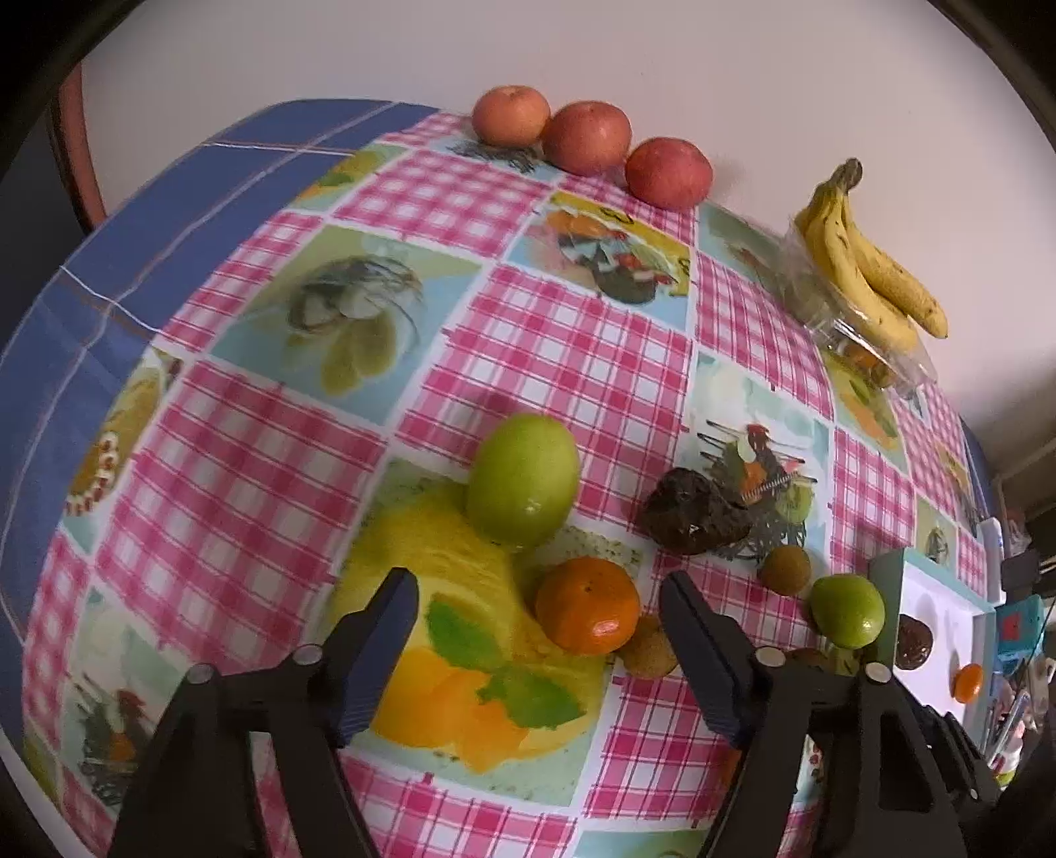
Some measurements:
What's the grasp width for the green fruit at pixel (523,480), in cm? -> 3.8 cm
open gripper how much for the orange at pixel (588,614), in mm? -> 38 mm
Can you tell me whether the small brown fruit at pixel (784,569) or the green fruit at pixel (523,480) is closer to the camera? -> the green fruit
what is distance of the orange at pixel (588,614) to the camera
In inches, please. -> 5.0 in
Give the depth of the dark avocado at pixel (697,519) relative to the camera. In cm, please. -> 14.6 cm
